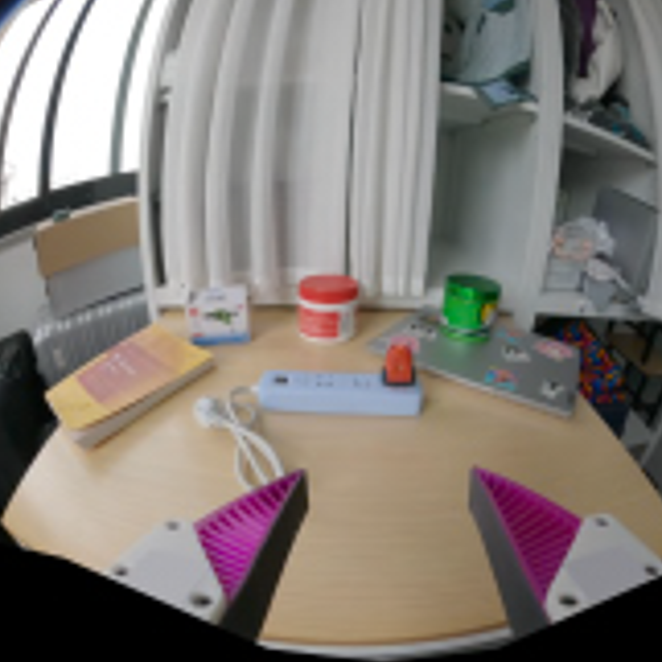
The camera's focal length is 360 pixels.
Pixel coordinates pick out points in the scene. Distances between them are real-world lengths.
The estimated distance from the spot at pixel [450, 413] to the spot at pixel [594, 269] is 0.584 meters.
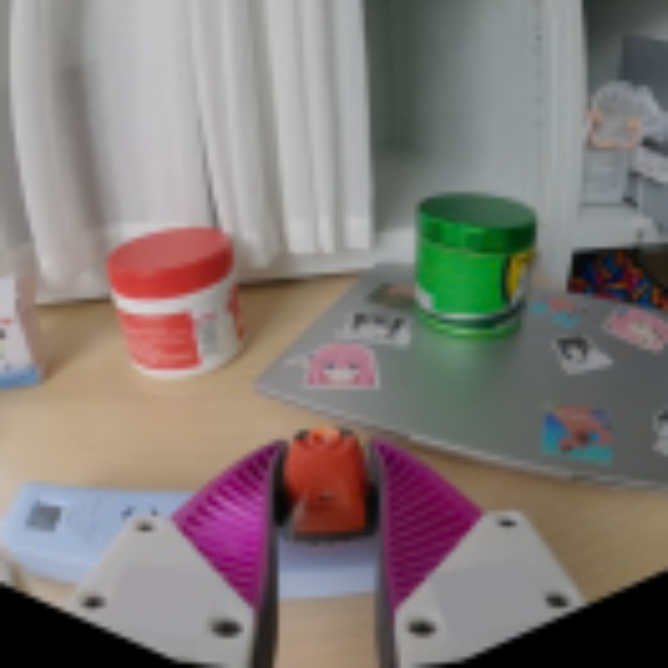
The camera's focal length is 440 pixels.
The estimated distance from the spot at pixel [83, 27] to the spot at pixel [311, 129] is 0.237 meters.
